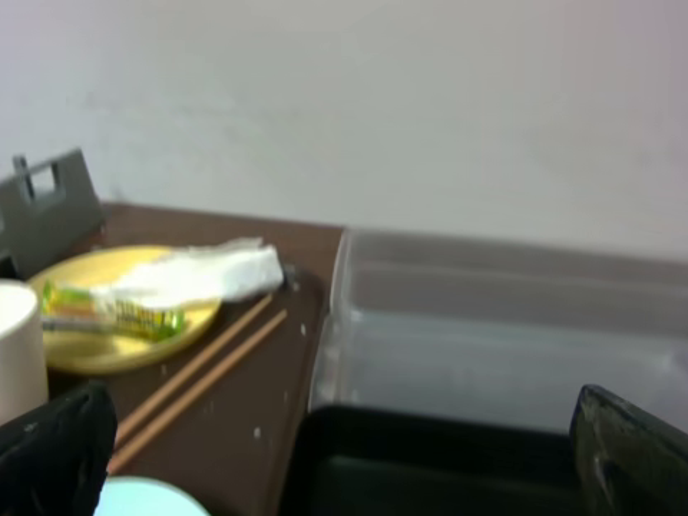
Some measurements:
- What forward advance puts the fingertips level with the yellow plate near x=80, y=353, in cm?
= 23.9
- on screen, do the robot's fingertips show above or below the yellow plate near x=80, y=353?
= below
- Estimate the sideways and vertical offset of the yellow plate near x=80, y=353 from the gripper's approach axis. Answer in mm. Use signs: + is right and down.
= (-212, 159)
